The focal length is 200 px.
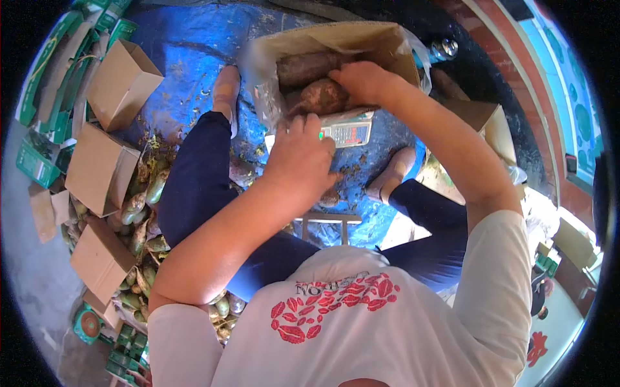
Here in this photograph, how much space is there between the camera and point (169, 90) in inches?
19.29

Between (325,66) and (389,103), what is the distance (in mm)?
187

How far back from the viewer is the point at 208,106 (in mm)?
542

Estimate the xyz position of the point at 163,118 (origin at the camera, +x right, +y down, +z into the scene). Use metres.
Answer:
(-0.497, -0.289, 0.523)

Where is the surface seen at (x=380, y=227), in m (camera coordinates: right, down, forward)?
(0.304, 0.109, 0.759)

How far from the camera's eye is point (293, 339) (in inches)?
6.95

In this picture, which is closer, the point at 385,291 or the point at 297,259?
the point at 385,291

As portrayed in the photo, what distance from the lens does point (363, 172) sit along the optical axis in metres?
0.673

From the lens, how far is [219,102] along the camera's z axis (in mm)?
485

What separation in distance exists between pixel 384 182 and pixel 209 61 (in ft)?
2.301

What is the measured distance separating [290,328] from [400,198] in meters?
0.507

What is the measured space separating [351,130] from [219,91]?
413mm

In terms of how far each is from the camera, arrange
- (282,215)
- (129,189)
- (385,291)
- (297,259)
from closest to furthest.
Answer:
(282,215)
(385,291)
(297,259)
(129,189)

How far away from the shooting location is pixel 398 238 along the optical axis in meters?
0.789

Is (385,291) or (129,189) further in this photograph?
(129,189)

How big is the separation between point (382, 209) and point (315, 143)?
581 millimetres

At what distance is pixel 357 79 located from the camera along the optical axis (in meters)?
0.244

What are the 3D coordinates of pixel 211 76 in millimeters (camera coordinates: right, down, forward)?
(-301, -399, 496)

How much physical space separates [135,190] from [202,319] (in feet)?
2.019

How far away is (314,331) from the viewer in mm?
193

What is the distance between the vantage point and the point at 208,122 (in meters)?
0.377

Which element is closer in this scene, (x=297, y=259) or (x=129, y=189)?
(x=297, y=259)

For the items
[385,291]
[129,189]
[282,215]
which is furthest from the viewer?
[129,189]
